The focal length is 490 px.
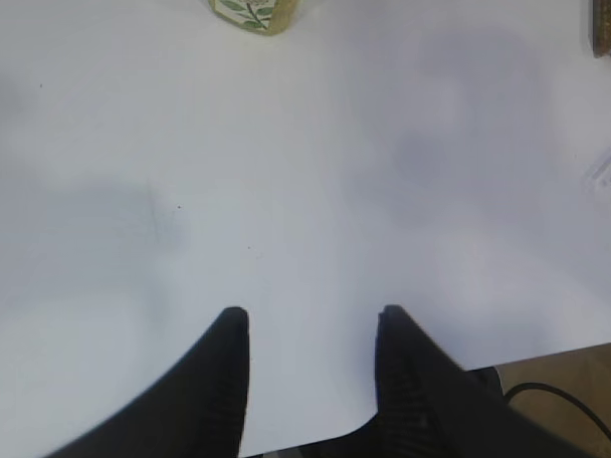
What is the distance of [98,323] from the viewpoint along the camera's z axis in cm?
30.6

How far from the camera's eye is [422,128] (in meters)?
0.361

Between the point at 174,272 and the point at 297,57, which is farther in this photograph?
the point at 297,57

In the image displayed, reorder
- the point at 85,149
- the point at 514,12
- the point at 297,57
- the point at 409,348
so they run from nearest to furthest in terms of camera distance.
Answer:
the point at 409,348 → the point at 85,149 → the point at 297,57 → the point at 514,12

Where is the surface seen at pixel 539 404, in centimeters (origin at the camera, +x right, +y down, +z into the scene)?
(50.9, 38.2, 110.4)

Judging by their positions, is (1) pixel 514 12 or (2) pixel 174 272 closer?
(2) pixel 174 272

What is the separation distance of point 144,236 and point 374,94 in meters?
0.188

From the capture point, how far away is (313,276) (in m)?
0.334

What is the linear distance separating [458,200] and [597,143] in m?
0.129

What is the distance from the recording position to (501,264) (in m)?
0.362

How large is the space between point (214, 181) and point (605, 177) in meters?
0.299

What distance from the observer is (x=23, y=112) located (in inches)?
12.22

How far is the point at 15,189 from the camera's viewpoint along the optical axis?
30.5cm

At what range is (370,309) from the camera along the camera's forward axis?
340 millimetres

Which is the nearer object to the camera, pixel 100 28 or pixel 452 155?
pixel 100 28

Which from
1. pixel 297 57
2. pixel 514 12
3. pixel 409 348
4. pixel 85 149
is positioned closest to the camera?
pixel 409 348

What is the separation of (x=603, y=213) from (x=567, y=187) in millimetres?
35

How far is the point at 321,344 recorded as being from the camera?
1.086 feet

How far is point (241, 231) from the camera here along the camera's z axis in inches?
12.92

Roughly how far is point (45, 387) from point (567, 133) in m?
0.403

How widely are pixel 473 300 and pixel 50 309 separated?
0.912ft

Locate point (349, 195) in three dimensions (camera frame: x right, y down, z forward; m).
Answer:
(0.031, -0.024, 0.345)

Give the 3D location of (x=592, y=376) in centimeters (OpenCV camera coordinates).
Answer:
(64.4, 33.0, 113.4)
